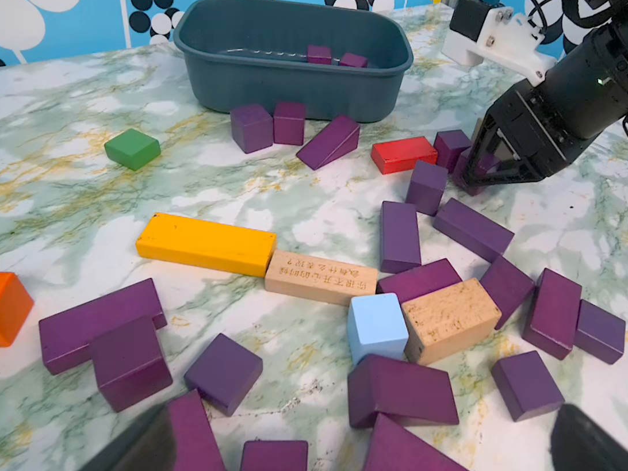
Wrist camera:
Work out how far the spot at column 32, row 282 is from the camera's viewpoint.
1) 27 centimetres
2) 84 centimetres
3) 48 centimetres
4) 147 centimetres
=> 1
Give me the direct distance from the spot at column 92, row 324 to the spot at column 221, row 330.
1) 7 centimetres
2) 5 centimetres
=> 1
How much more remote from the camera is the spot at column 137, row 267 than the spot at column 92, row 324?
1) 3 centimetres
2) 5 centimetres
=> 2
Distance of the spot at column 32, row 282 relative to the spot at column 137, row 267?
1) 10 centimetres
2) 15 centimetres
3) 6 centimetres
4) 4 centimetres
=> 3
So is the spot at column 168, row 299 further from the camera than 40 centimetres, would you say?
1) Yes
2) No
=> 2
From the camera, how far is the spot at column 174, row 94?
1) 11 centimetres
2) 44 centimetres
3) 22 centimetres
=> 2
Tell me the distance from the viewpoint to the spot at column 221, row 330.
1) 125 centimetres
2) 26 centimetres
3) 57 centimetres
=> 2
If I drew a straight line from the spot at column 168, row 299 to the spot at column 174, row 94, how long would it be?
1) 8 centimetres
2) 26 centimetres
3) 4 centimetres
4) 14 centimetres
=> 2
